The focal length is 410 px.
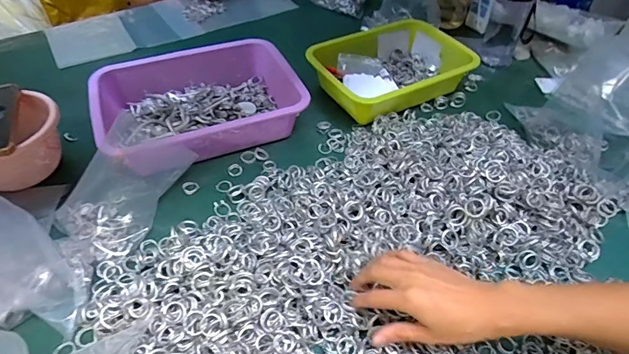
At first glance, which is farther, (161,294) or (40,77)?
(40,77)

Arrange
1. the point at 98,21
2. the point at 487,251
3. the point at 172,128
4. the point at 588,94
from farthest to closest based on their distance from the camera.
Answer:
the point at 98,21
the point at 588,94
the point at 172,128
the point at 487,251

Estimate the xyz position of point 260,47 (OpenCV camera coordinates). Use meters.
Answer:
(-0.095, -0.227, 0.719)

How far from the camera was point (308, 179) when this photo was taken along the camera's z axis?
1.887 feet

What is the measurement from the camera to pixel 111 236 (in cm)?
51.1

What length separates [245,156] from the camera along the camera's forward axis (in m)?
0.635

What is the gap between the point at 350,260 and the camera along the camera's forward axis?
1.516 feet

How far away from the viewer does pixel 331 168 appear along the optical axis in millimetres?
609

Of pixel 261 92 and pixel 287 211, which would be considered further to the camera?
pixel 261 92

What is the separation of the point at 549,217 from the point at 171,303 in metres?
0.461

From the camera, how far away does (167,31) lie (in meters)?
0.892

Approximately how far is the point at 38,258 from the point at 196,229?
0.172 meters

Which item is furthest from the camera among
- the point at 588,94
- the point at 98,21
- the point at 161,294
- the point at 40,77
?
the point at 98,21

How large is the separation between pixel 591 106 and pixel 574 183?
20.9cm

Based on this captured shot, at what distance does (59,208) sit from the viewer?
54.4 centimetres

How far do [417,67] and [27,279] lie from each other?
693 millimetres

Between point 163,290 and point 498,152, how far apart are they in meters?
0.446

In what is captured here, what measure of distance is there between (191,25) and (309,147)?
46.8 cm

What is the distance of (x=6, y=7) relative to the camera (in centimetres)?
137.6

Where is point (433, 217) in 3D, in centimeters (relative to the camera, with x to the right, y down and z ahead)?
(14.8, 5.0, 51.0)

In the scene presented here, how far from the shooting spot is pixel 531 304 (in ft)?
1.155

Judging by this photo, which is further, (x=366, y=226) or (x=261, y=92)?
(x=261, y=92)

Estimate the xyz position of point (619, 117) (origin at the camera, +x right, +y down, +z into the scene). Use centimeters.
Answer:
(51.1, -10.0, 68.7)
